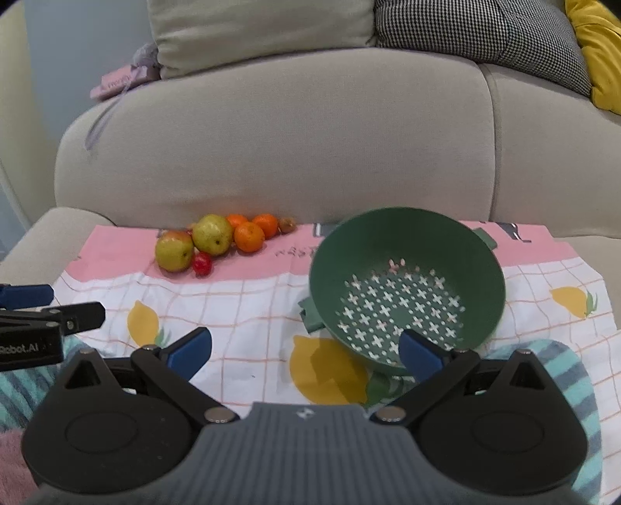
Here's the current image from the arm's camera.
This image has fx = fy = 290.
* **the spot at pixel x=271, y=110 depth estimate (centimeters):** 42.3
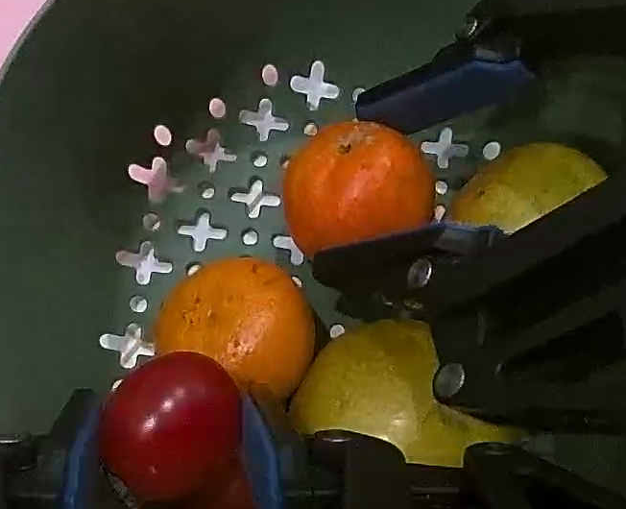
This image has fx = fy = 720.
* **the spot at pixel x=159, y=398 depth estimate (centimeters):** 13.2
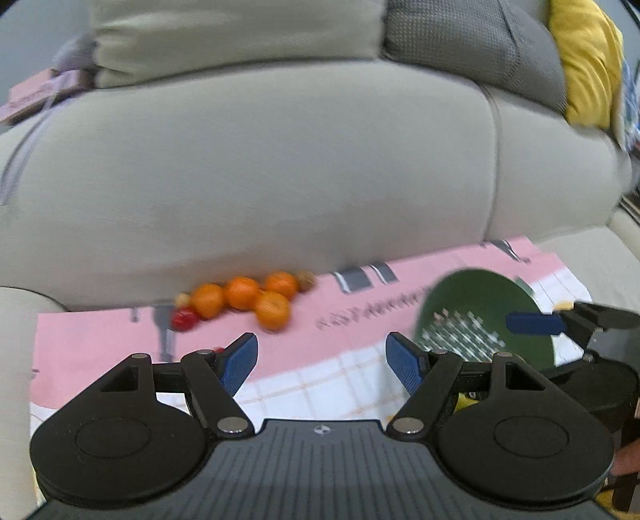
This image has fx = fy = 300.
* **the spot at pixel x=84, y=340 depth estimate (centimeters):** 27.5
